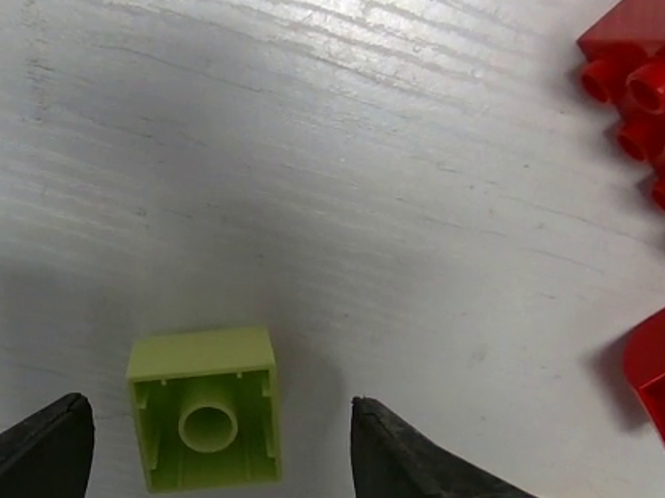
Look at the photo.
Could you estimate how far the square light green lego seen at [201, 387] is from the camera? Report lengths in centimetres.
~14.0 centimetres.
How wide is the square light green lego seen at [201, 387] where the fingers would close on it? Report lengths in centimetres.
~3.2 centimetres.
